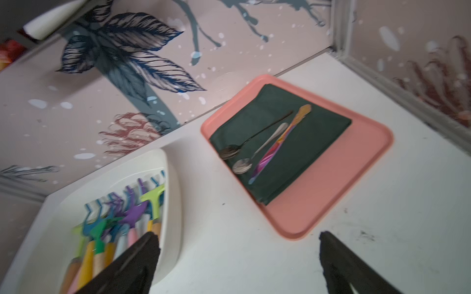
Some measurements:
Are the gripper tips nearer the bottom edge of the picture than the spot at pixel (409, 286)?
no

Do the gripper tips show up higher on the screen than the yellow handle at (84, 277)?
yes

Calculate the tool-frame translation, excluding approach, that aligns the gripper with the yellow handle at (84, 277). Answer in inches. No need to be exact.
left 12 and down 11

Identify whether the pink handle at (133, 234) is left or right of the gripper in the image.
left

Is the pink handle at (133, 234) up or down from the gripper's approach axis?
down

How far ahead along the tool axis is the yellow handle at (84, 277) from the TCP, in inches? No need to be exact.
5

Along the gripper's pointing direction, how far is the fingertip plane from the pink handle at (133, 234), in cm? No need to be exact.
18

